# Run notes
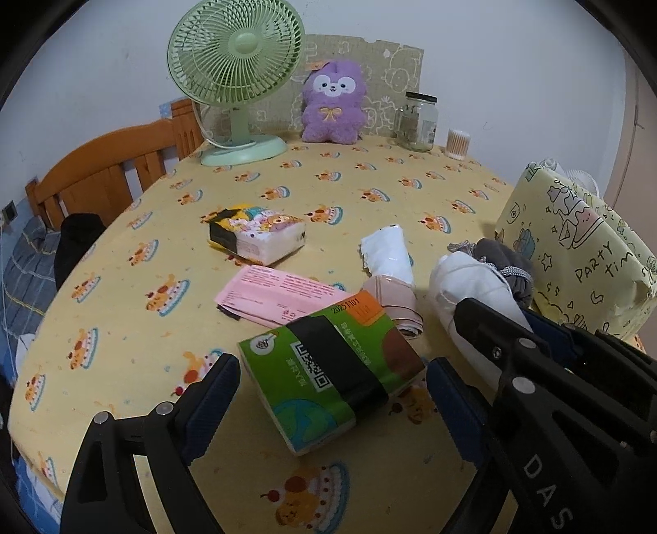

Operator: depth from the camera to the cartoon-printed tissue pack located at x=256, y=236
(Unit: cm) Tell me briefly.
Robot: It's 16.9 centimetres away.
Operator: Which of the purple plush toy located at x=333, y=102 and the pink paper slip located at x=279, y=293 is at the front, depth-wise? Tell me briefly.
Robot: The pink paper slip is closer to the camera.
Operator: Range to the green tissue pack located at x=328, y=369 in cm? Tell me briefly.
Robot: Depth: 10.1 centimetres.
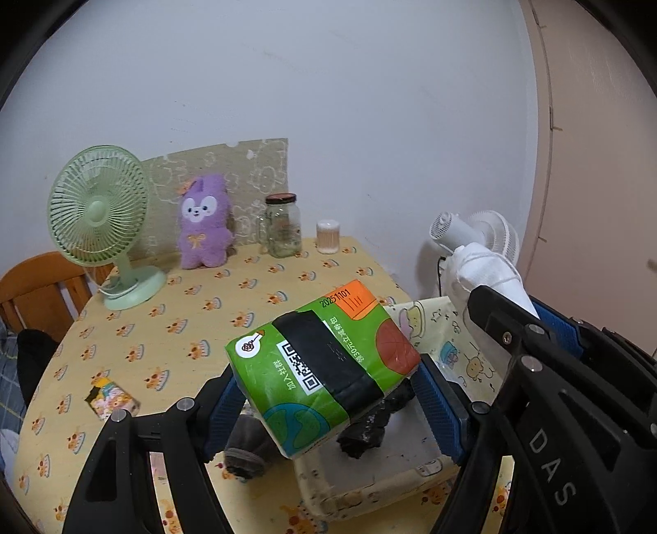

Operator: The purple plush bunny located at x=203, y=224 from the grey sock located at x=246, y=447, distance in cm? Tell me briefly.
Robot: 48.5 centimetres
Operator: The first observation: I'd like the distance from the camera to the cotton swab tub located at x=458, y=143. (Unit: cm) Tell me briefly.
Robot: 47.4 centimetres.
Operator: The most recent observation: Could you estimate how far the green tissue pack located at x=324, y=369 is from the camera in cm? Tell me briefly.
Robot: Roughly 9.6 centimetres from the viewpoint.
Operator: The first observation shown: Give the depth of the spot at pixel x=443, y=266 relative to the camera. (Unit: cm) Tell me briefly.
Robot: Close to 12.2 centimetres.
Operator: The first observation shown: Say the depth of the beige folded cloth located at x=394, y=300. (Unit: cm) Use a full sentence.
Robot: The camera is 14.9 centimetres from the beige folded cloth located at x=394, y=300.
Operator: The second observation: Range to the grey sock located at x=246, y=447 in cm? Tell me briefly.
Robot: I'd estimate 17.0 centimetres.
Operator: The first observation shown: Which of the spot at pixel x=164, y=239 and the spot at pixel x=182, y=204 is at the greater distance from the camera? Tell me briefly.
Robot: the spot at pixel x=182, y=204
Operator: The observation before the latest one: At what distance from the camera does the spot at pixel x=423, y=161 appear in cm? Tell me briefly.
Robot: Depth: 43.5 centimetres.
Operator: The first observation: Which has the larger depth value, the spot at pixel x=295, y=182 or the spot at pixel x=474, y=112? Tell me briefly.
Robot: The spot at pixel x=474, y=112, I'd say.
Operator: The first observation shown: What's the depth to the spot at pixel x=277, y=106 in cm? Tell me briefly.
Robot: Approximately 50.3 centimetres.
